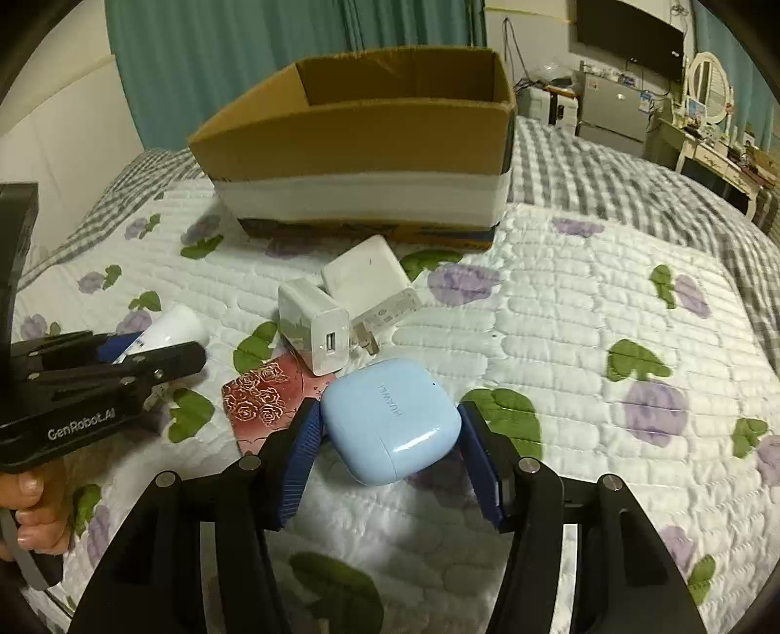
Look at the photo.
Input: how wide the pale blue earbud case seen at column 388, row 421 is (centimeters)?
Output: 4.3
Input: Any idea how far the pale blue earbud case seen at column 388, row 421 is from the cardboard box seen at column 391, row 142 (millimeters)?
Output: 132
